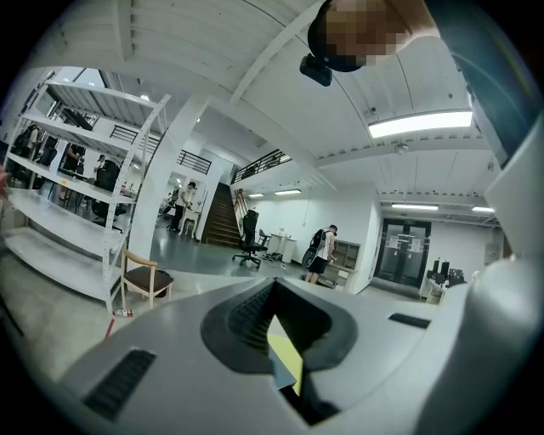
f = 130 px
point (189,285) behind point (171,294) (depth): 0.21 metres
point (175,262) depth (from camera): 1.47 metres
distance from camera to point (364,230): 2.41 metres
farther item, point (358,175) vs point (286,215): point (286,215)
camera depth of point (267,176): 3.68 metres
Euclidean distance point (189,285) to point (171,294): 0.25 metres
